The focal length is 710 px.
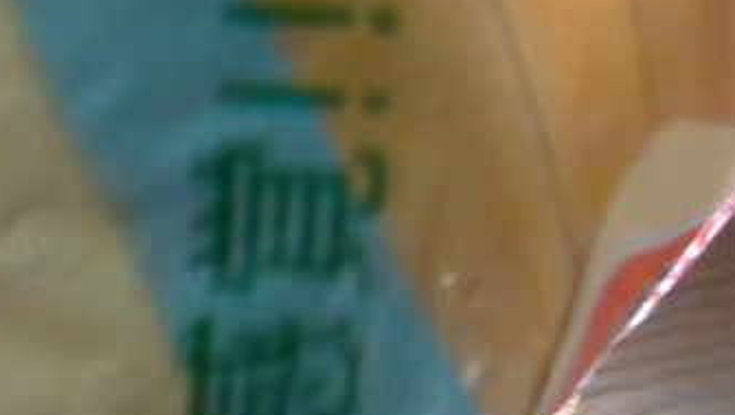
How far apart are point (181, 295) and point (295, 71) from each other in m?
0.031

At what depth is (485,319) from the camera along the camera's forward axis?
0.096m

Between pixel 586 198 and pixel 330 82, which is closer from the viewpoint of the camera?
pixel 330 82

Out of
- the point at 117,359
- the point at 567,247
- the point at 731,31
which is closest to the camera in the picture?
the point at 117,359

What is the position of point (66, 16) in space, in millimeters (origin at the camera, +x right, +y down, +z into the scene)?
(-34, -22, 79)

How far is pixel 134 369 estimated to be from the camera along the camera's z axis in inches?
3.16

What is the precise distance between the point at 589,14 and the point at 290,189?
0.198 ft

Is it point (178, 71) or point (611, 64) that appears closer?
point (178, 71)

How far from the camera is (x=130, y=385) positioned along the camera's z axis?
0.080 meters

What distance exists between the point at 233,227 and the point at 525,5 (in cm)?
5.5

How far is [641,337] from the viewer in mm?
153

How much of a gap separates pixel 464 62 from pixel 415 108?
0.035ft

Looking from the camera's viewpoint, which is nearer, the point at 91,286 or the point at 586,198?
the point at 91,286

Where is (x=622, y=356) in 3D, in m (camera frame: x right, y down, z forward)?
(0.052, 0.031, 0.151)

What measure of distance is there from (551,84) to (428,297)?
0.042 meters

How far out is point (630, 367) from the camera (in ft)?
0.502

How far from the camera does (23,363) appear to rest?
0.265ft

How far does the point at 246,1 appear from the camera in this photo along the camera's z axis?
0.284 ft

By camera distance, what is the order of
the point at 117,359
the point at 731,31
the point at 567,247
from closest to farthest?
the point at 117,359 < the point at 567,247 < the point at 731,31

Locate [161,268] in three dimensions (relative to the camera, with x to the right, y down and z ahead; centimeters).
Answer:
(-2.4, 0.7, 8.2)

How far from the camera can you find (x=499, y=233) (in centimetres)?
10.2

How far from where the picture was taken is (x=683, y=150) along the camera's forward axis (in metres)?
0.137
